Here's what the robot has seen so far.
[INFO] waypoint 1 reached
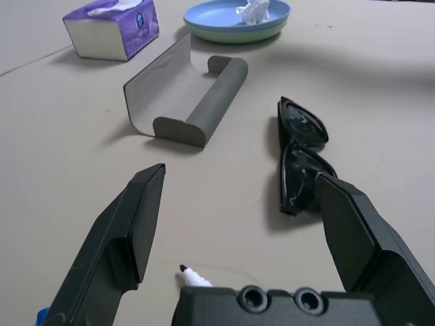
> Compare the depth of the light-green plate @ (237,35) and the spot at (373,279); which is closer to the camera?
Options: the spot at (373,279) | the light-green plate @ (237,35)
the spot at (373,279)
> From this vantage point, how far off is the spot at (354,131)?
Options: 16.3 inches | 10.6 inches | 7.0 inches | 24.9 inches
10.6 inches
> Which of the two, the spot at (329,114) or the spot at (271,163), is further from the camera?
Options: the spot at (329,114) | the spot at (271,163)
the spot at (329,114)
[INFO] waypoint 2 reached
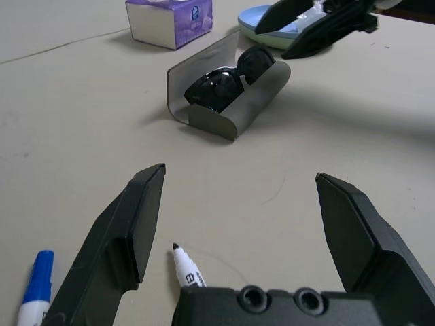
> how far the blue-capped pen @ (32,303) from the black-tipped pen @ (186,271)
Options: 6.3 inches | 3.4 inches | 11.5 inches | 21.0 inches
3.4 inches
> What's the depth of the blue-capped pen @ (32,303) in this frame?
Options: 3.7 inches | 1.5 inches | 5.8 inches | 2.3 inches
5.8 inches
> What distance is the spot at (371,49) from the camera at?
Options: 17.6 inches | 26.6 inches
17.6 inches
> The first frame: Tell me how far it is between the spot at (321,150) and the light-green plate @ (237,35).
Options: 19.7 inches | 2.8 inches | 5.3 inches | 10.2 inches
10.2 inches
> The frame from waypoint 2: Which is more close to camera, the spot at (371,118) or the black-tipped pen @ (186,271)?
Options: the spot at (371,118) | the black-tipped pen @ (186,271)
the black-tipped pen @ (186,271)
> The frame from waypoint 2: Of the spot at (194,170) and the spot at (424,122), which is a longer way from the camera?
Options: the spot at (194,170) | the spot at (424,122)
the spot at (424,122)
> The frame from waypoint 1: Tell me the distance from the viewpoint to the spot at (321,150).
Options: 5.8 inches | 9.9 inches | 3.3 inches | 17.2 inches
9.9 inches
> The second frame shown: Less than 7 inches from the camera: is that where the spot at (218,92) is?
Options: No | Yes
No
